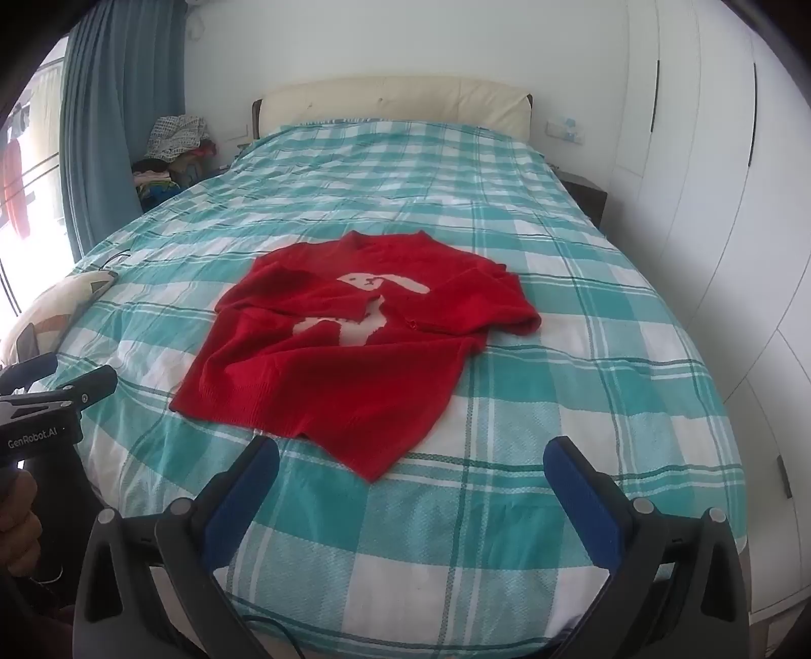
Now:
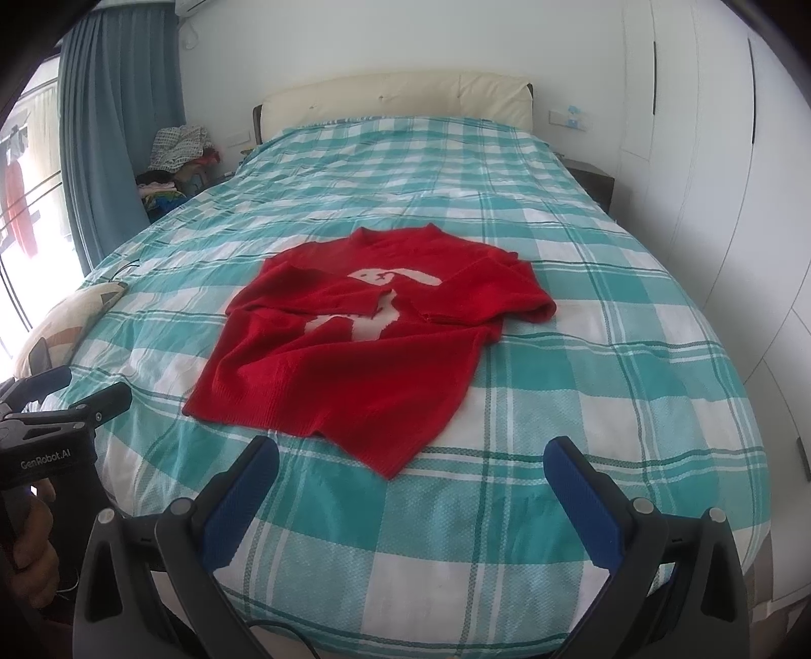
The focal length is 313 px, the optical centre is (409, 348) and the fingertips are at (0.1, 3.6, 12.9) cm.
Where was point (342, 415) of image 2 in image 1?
[327, 419]
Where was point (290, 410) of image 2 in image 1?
[276, 411]
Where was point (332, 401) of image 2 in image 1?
[318, 404]
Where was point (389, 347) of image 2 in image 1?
[376, 353]
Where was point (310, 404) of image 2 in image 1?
[296, 406]
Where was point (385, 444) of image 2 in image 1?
[368, 448]
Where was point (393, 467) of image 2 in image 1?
[375, 471]
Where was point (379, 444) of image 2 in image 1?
[363, 448]
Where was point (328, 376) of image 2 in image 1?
[314, 380]
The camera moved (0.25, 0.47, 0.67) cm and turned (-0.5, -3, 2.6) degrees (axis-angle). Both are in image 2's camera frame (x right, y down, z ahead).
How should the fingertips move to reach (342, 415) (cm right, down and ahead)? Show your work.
Same point in image 1: (327, 419)
Lens distortion: small
Corrected for the turn = (327, 419) rotated by (0.5, 3, -2.6) degrees = (348, 419)
Shift in x = 348 - 342 = 6 px, too small to triangulate
Depth: about 27.7 cm
Right of the camera: about -6.1 cm
Down from the camera: about 6.1 cm
From the fingertips = (right, down, depth) - fingertips = (-6.1, 6.1, 27.7) - (0.1, 3.6, 12.9) = (-6.2, 2.5, 14.8) cm
Would closing now pinch that exact spot? no
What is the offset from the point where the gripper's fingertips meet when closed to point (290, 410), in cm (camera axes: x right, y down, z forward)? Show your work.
Same point in image 1: (276, 411)
Lens distortion: small
Corrected for the turn = (276, 411) rotated by (0.5, 3, -2.6) degrees = (298, 412)
Shift in x = 298 - 290 = 8 px, too small to triangulate
Depth: about 28.1 cm
Right of the camera: about -11.4 cm
Down from the camera: about 5.9 cm
From the fingertips = (right, down, depth) - fingertips = (-11.4, 5.9, 28.1) - (0.1, 3.6, 12.9) = (-11.5, 2.3, 15.2) cm
Would closing now pinch that exact spot? no
